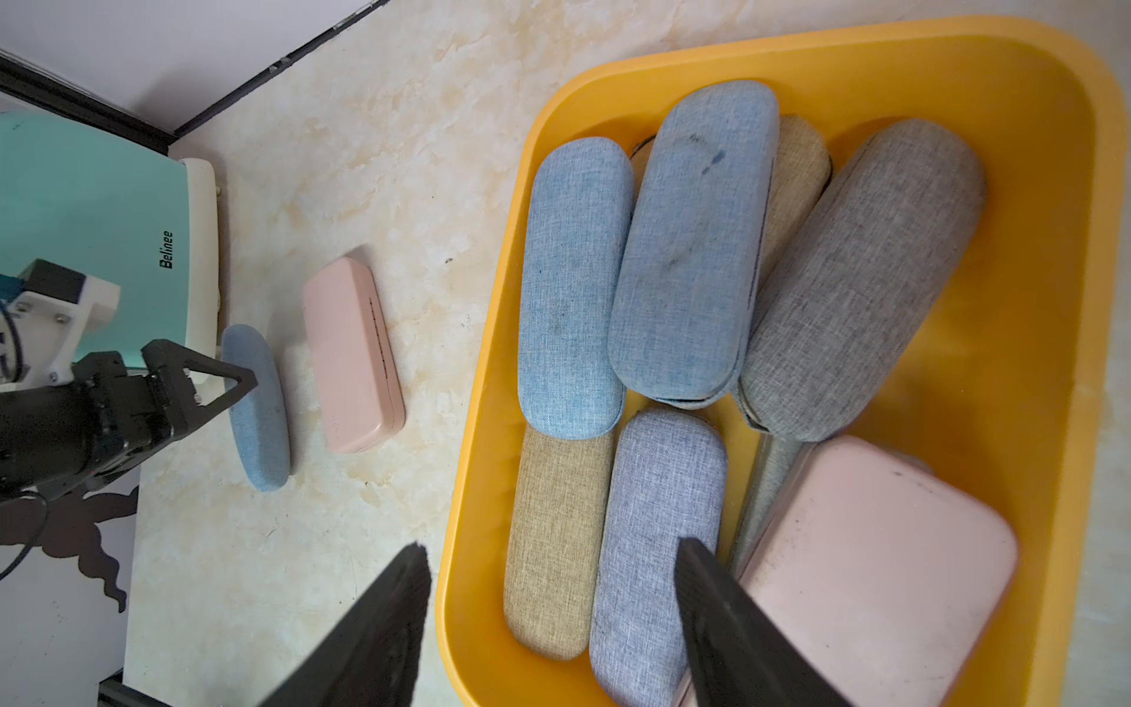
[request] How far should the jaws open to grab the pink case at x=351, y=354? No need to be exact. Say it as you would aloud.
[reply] eight centimetres
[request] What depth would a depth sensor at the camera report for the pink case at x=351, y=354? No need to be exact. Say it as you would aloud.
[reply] thirty-five centimetres
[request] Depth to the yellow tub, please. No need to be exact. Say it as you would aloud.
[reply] seventeen centimetres
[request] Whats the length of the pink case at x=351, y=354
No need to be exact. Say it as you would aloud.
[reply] seventeen centimetres
